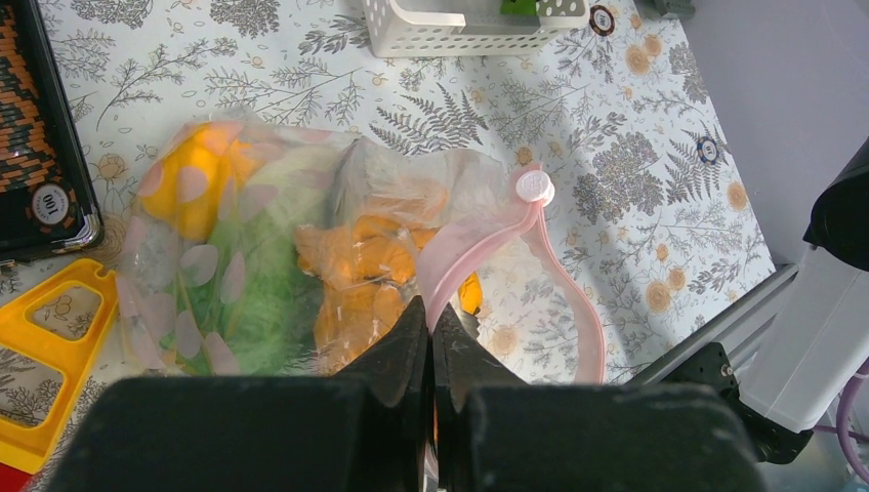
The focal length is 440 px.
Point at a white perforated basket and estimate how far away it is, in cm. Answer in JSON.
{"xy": [420, 28], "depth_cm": 36.2}
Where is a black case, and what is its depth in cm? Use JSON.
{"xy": [28, 245], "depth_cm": 27.9}
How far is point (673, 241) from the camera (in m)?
0.553
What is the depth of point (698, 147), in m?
0.591
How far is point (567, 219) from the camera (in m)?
0.492
